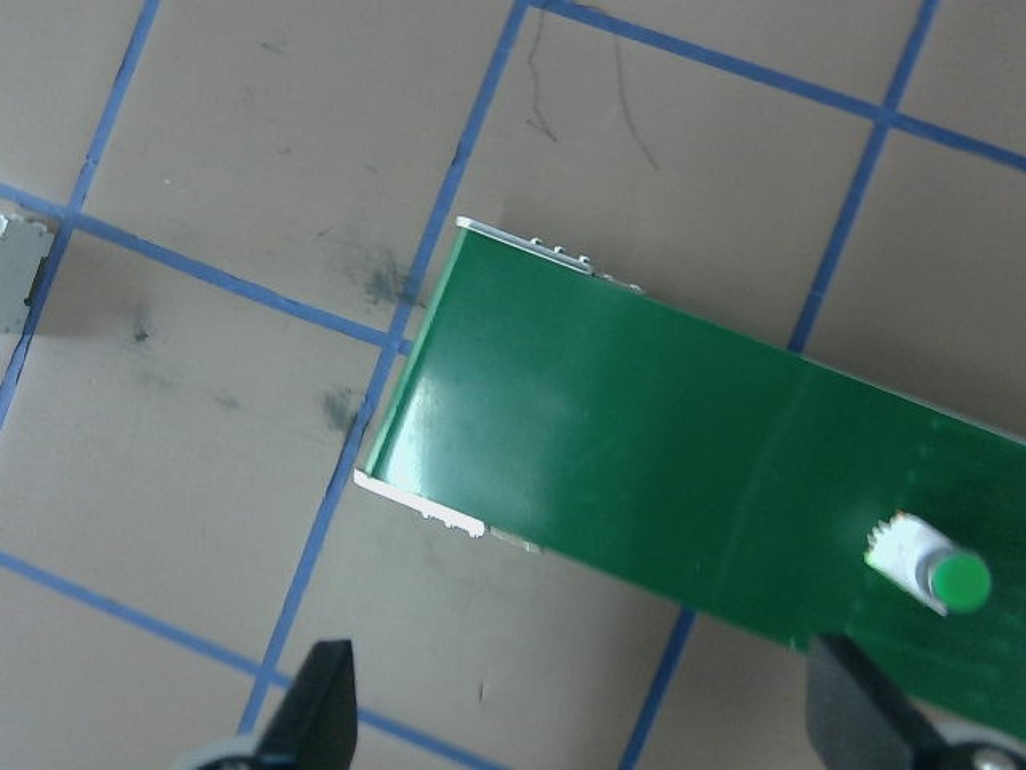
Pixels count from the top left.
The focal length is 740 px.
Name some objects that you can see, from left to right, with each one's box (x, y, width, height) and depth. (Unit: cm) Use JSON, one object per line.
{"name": "green conveyor belt", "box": [366, 229, 660, 507], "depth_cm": 40.2}
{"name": "white bottle green cap", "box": [866, 512, 126, 102], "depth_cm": 33.5}

